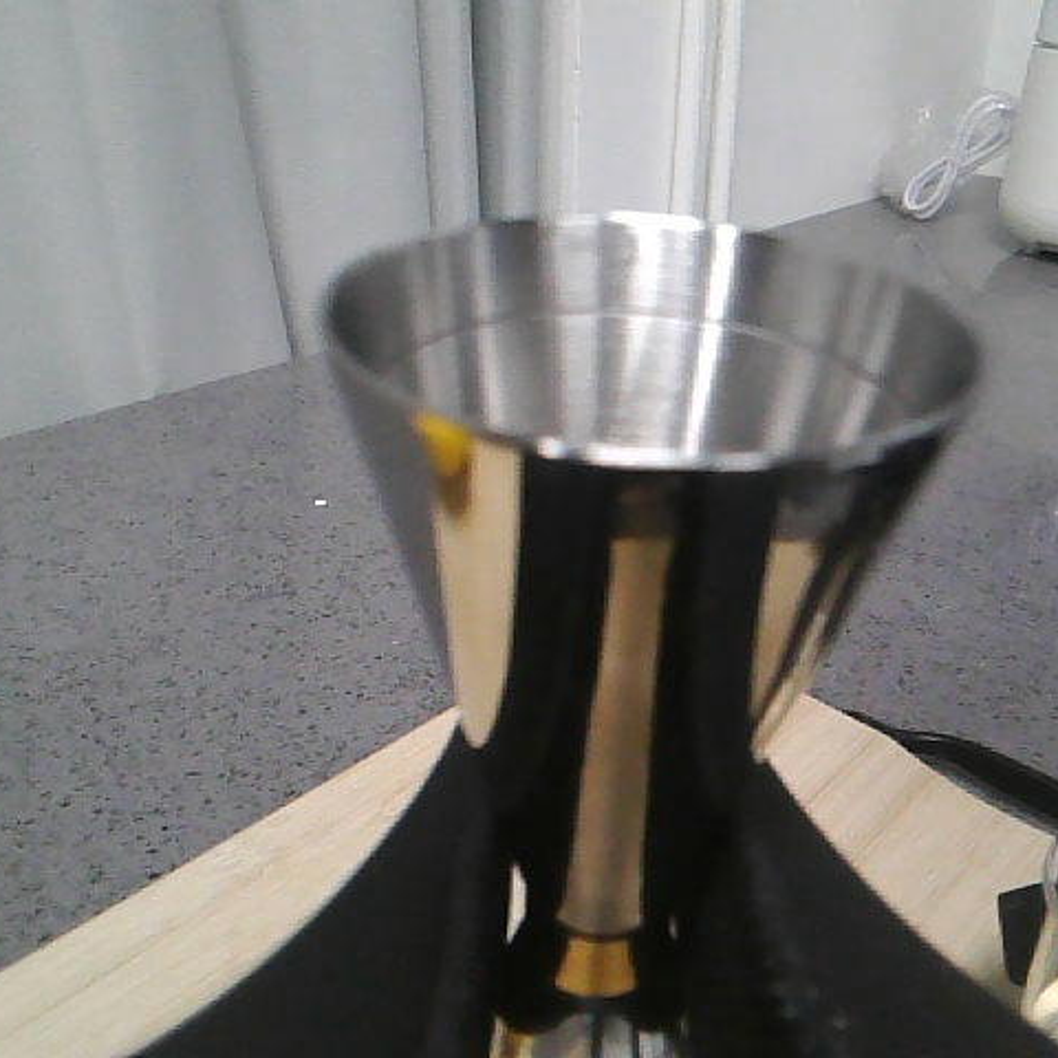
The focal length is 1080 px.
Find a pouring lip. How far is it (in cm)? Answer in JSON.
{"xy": [856, 452], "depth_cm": 6.0}
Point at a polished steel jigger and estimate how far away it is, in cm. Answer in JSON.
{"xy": [651, 435], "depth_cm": 10.2}
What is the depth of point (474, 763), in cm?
8.7
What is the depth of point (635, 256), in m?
0.098
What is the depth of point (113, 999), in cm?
23.1
